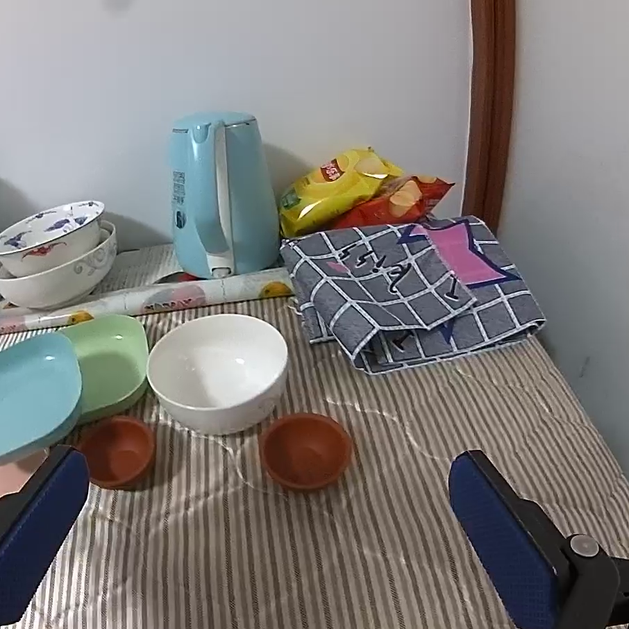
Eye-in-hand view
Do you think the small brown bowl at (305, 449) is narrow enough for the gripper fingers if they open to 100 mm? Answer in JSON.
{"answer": true}
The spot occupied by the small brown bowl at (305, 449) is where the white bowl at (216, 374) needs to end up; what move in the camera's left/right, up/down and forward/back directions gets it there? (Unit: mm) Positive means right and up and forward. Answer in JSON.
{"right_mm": 80, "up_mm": -56, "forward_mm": -63}
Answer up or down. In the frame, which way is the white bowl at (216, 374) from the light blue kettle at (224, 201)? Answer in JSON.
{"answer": "down"}
